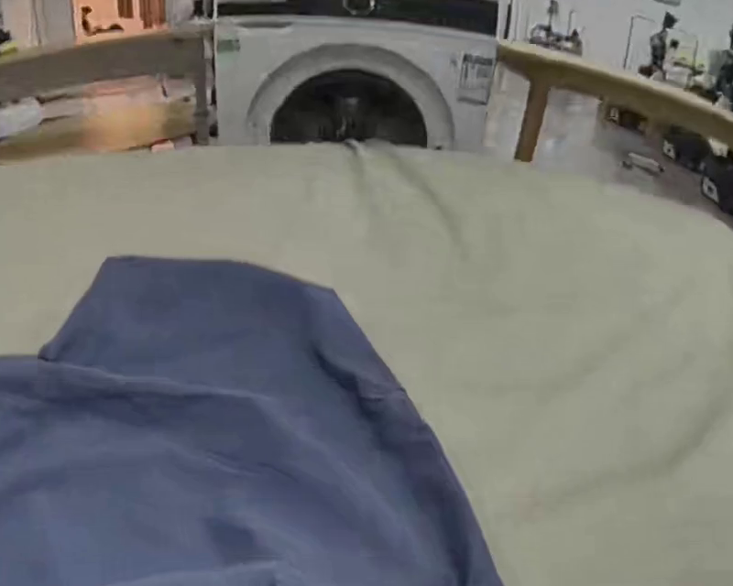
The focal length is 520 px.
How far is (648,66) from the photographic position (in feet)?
17.623

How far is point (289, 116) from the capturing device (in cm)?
114.8

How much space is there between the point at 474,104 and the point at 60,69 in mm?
991

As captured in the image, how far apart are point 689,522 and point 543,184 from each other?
0.541m

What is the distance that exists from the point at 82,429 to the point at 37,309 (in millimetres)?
165

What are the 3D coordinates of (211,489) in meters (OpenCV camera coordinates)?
(-0.066, 0.082, 0.204)

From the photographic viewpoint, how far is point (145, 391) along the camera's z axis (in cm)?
23.8

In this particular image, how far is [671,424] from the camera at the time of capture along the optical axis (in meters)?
0.297

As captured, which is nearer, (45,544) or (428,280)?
(45,544)

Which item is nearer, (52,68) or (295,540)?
(295,540)

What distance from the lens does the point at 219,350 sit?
26.6 centimetres

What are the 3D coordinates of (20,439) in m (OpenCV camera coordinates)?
(-0.170, 0.064, 0.211)

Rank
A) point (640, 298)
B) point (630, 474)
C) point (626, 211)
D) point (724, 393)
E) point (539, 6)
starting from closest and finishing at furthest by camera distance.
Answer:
point (630, 474), point (724, 393), point (640, 298), point (626, 211), point (539, 6)

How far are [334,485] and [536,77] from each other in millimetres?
1121

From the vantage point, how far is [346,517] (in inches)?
7.90

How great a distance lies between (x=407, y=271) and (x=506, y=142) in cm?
93.2

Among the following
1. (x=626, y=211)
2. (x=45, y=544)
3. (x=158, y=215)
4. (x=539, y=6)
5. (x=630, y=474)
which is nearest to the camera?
(x=45, y=544)

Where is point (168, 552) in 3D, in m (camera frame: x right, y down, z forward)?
(-0.078, 0.100, 0.176)

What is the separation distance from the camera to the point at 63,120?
1.642m

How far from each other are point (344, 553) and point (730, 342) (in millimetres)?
416

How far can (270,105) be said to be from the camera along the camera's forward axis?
112.0 centimetres

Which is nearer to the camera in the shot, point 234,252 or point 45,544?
point 45,544

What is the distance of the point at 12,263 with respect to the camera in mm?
401
